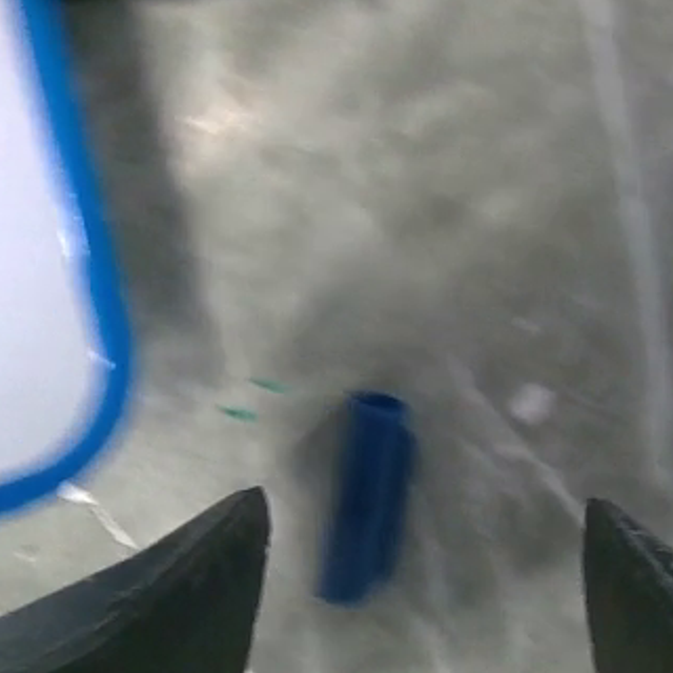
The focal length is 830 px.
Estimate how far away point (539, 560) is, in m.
0.173
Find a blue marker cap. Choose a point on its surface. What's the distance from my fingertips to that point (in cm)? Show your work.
Where the fingertips would meet: pixel (425, 513), depth ≈ 14.9 cm
Blue marker cap: pixel (373, 463), depth ≈ 15.7 cm
Ahead = object depth - fingertip depth = 15.7 - 14.9 = 0.8 cm
Right of the fingertips ≈ -1.0 cm
Down from the fingertips ≈ -0.9 cm
Total distance = sqrt(ahead^2 + right^2 + down^2) = sqrt(0.8^2 + (-1.0)^2 + (-0.9)^2) = 1.6 cm
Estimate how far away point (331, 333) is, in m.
0.156
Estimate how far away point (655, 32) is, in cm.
14.1
